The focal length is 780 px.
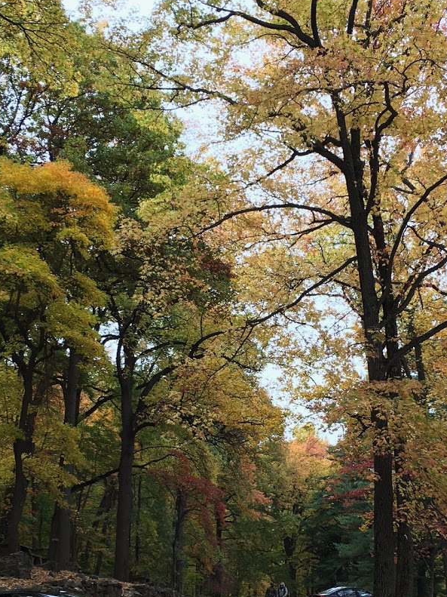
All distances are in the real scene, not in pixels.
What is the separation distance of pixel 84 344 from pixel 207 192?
6.91m

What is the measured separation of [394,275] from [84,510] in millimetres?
23276

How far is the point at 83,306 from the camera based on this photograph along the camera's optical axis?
2414 centimetres

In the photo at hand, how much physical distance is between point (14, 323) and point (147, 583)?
433 inches

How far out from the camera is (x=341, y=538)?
1898 inches

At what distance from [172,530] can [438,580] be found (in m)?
21.1

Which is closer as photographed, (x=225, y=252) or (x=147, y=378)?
(x=225, y=252)

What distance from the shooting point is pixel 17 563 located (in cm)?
2239

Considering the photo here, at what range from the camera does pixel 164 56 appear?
56.4ft

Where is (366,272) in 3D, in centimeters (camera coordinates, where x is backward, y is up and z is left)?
(-1773, 57, -326)

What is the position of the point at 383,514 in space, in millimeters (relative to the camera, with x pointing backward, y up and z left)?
(-17309, -4954, -3679)

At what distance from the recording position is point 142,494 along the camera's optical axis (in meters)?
47.1

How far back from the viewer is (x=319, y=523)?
1903 inches

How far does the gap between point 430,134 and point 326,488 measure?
28.4 meters

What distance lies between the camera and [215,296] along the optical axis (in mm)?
25866

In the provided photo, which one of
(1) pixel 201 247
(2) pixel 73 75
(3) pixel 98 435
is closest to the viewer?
(2) pixel 73 75

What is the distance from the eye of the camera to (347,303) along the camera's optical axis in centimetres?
2147

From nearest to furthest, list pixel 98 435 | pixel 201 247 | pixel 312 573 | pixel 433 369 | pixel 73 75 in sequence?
pixel 73 75 < pixel 201 247 < pixel 433 369 < pixel 98 435 < pixel 312 573

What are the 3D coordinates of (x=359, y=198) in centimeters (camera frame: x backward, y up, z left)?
(-1851, 231, -319)

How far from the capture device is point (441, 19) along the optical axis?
17.7 metres

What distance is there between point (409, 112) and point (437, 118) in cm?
90

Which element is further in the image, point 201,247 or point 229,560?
point 229,560

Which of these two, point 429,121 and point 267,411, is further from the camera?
point 267,411
